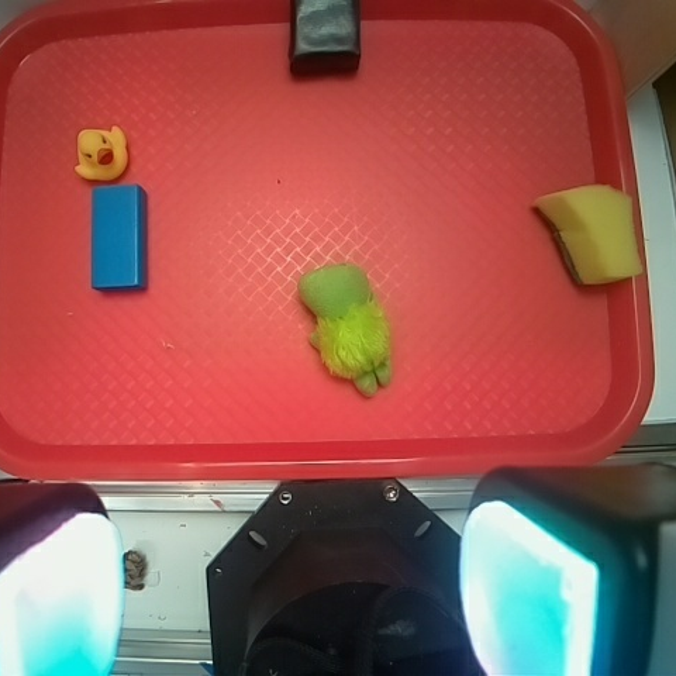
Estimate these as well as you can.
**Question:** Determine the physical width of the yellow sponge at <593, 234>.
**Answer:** 4.2 cm

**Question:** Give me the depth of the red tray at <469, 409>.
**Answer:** 27.0 cm

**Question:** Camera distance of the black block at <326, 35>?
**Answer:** 26.5 cm

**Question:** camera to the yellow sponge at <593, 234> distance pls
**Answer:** 25.1 cm

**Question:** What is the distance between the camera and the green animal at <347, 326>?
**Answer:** 25.3 cm

